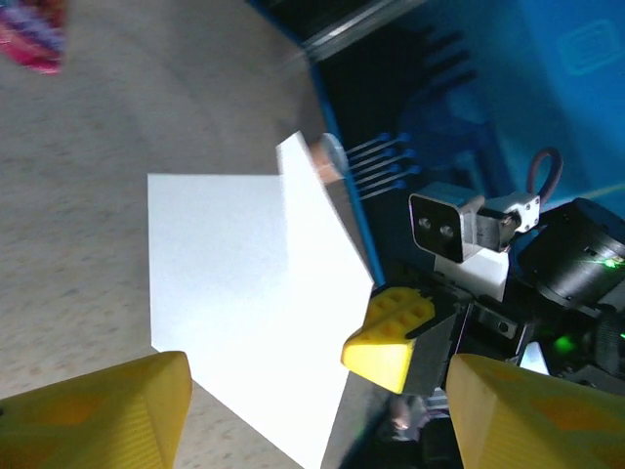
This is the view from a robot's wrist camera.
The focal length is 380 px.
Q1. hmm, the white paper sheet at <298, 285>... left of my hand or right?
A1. Left.

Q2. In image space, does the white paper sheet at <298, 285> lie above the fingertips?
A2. Yes.

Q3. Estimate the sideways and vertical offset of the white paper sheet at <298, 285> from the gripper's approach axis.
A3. Left: 0.010 m, down: 0.038 m.

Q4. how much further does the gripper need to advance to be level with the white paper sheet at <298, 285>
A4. 0.092 m.

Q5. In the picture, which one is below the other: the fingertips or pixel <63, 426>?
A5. Pixel <63, 426>.

